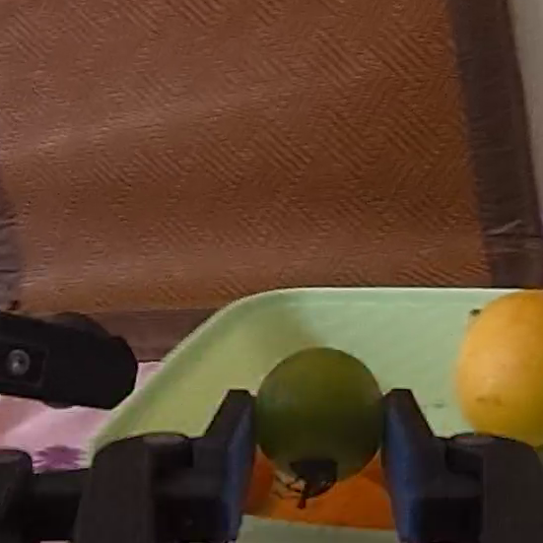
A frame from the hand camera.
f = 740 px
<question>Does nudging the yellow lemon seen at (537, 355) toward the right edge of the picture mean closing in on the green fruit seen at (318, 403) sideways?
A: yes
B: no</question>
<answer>B</answer>
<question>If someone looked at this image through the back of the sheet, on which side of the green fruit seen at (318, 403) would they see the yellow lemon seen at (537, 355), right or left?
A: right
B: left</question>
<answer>B</answer>
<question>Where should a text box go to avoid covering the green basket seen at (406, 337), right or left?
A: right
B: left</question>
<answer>B</answer>
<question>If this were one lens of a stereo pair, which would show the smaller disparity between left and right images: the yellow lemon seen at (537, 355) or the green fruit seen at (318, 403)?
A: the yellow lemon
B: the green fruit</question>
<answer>A</answer>
